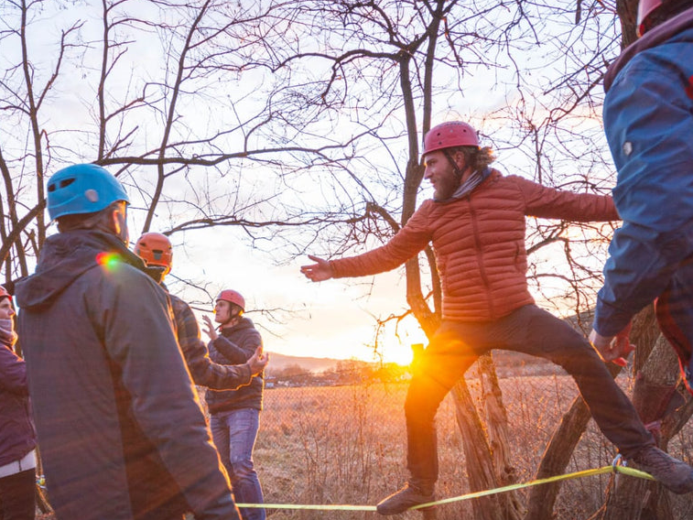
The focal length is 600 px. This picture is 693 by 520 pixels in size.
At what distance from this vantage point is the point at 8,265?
7.82m

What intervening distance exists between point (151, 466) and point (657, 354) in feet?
11.2

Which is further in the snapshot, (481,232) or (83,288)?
(481,232)

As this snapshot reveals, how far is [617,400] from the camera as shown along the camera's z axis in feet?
11.2

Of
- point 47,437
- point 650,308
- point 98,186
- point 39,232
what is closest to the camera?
point 47,437

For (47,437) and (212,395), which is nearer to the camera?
(47,437)

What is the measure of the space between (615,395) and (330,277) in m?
1.72

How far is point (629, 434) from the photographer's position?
3391mm

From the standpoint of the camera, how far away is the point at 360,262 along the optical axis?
402cm

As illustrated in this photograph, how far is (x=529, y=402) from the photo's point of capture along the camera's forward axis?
35.8 ft

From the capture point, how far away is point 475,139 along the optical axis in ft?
12.8

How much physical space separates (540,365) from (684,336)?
45.4m

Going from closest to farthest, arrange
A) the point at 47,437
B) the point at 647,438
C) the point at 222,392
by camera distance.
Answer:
the point at 47,437, the point at 647,438, the point at 222,392

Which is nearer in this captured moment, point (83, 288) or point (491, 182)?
point (83, 288)

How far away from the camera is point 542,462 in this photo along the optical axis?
15.2 feet

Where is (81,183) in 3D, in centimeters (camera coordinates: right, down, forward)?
(-111, -32, 239)

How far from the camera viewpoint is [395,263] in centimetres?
402

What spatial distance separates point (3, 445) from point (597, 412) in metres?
3.78

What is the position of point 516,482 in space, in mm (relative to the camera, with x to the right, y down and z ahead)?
(1432, 1930, 5303)

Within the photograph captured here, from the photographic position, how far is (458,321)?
148 inches

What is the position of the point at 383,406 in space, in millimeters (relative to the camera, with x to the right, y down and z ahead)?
(869, 3828, 15624)

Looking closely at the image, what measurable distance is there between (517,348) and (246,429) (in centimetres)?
286

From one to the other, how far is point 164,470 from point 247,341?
3.93m
